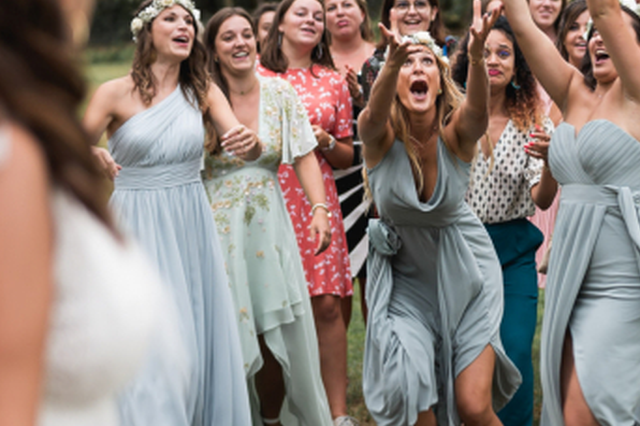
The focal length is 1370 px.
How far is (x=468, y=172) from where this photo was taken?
6142 millimetres

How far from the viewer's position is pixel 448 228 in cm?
613

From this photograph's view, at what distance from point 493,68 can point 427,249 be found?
127 cm

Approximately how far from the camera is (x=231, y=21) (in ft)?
23.4

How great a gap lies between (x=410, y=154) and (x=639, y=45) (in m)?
1.12

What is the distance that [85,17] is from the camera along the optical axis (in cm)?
195

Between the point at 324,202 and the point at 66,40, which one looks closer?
the point at 66,40

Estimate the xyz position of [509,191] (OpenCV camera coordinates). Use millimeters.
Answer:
(966, -108, 6916)

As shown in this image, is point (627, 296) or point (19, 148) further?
point (627, 296)

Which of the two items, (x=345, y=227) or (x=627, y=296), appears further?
(x=345, y=227)

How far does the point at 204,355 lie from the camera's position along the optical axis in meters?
6.22

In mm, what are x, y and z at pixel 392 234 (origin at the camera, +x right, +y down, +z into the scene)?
(327, 98, 6216)

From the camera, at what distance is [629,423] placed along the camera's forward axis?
5.17 meters

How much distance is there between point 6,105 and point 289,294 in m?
5.49

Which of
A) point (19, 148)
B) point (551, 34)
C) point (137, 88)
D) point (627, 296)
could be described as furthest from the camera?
point (551, 34)

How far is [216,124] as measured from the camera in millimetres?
6682

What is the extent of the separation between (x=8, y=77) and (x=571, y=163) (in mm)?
3988

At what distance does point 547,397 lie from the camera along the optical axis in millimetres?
5590

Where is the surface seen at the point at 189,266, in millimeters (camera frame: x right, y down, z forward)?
(-576, 236, 6191)

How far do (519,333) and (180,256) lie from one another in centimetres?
182

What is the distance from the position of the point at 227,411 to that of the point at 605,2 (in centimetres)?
253

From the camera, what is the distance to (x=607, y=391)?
511 cm

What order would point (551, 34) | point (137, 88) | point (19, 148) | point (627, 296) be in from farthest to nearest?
point (551, 34), point (137, 88), point (627, 296), point (19, 148)
